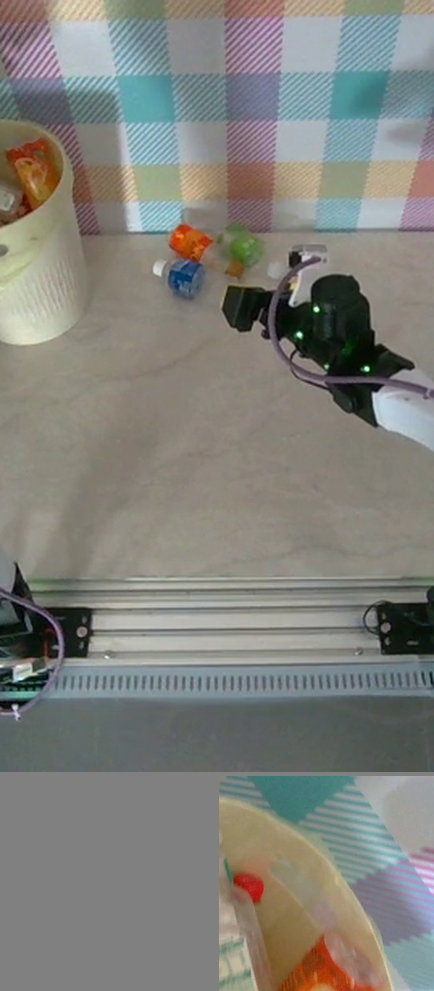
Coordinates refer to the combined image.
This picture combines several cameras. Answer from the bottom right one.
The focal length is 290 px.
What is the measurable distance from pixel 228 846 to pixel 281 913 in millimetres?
95

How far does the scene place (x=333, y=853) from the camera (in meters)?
0.31

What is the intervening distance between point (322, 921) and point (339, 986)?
0.254 feet

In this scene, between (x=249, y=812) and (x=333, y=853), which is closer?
(x=249, y=812)

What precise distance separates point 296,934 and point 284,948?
0.02m

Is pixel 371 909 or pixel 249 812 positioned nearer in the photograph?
pixel 249 812

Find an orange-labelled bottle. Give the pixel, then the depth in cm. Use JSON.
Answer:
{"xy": [325, 986], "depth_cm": 22.1}

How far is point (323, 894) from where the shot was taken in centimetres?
27.1

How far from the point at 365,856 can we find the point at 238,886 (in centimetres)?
13.1

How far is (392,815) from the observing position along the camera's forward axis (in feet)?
0.90

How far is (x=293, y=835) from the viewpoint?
239 millimetres

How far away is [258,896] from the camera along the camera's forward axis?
262 mm

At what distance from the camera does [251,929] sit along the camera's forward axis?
0.672 ft

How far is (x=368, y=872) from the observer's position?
0.31 metres

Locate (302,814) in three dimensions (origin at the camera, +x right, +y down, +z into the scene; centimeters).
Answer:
(-2.5, -7.1, 30.2)

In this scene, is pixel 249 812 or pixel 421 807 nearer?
pixel 249 812

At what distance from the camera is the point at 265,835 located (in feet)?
0.77

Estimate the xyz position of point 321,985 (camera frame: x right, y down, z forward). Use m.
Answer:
(-0.004, 0.077, 0.222)
